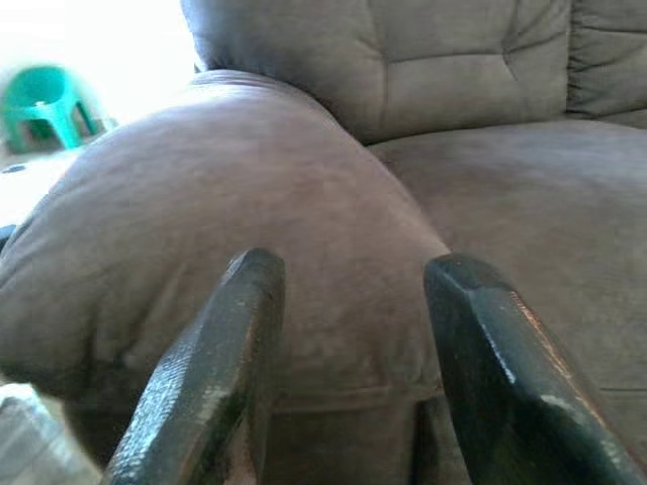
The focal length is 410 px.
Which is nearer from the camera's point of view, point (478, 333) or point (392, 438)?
point (478, 333)

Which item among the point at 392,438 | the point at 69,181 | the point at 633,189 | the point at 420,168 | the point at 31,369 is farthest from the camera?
the point at 420,168

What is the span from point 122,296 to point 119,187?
0.205ft

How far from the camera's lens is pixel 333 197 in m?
0.225

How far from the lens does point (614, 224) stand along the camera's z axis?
377mm

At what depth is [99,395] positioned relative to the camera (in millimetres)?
204

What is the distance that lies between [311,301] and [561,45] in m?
0.836

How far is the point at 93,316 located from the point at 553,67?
0.876 meters

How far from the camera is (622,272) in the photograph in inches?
13.34

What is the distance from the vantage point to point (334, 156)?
28.1 centimetres

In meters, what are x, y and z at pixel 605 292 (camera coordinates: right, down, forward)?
(0.228, 0.044, 0.327)

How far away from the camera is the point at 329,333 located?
194 millimetres

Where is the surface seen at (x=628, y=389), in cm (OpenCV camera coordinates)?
(22.7, 11.3, 30.0)

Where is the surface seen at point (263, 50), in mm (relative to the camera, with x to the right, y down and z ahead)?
(-94, -295, 637)

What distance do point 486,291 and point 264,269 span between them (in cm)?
4.3

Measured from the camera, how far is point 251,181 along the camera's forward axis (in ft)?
0.709

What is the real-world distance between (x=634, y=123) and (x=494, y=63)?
0.297m

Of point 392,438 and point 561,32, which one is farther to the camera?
point 561,32

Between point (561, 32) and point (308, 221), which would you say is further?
point (561, 32)

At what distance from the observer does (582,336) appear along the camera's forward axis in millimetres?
307

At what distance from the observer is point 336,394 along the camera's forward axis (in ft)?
0.691

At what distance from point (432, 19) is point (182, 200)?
0.639 meters

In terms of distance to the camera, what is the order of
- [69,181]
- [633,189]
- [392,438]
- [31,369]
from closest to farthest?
[31,369], [69,181], [392,438], [633,189]
